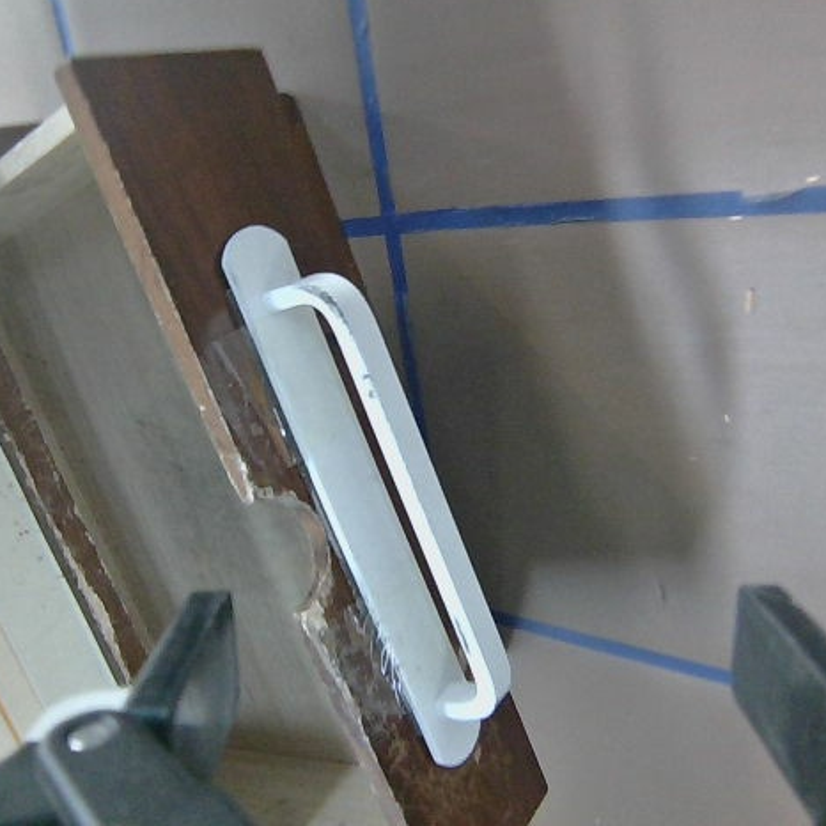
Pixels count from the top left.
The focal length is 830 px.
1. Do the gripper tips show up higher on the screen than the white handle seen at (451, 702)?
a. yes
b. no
a.
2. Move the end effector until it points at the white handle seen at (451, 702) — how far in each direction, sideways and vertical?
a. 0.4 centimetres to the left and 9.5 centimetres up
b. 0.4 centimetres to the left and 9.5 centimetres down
b.
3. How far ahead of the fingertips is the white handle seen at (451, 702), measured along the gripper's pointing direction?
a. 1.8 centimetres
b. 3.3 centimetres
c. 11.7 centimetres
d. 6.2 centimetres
c.
